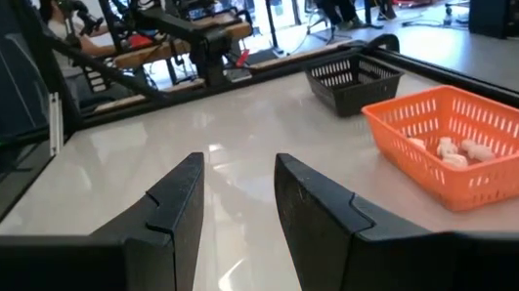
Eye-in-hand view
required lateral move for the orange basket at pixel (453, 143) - right
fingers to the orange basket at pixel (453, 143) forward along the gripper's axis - 24.5 cm
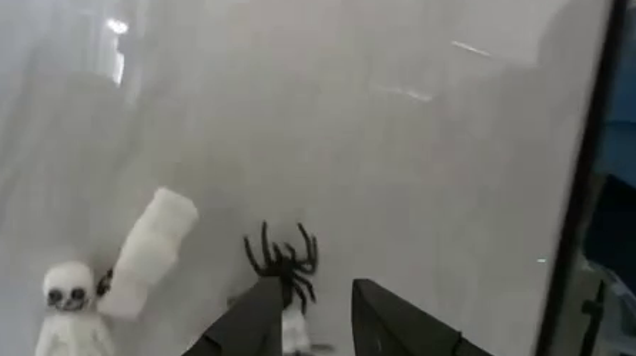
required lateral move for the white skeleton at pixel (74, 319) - left
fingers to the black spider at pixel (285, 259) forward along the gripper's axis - 3.2 cm
